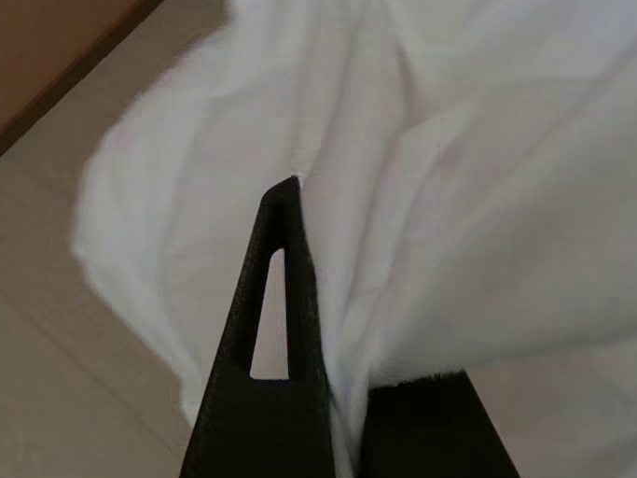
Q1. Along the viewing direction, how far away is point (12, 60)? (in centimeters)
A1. about 110.3 centimeters

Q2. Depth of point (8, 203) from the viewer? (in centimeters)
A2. about 114.5 centimeters

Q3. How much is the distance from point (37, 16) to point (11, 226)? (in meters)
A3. about 0.406 meters

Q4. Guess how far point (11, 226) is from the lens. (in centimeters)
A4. about 111.8 centimeters

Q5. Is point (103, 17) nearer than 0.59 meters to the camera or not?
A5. no

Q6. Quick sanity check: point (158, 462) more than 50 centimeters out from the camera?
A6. yes

